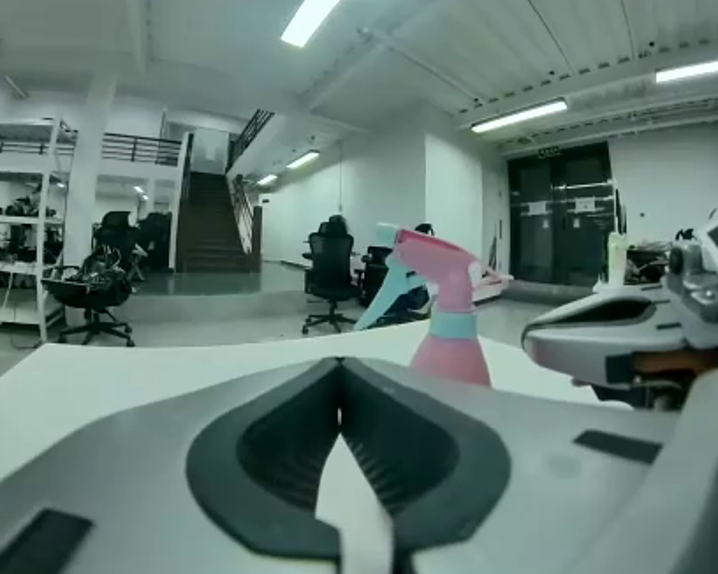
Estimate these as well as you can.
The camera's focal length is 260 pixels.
(1) What's the depth to the bottle at pixel (449, 340)?
Solution: The depth is 0.165 m.
(2) Distance of the spot at (423, 363) from the lens?
Solution: Approximately 0.170 m.
(3) what depth is the spot at (562, 312) at
Solution: Looks like 0.166 m.
(4) Which has the lower depth value, the spot at (152, 437) or the spot at (423, 303)?
Solution: the spot at (152, 437)
(5) The spot at (562, 312) is how far from the bottle at pixel (449, 340)?
Solution: Just about 0.084 m.
(6) distance from the spot at (423, 363) to the spot at (152, 437)?
Solution: I get 0.148 m.
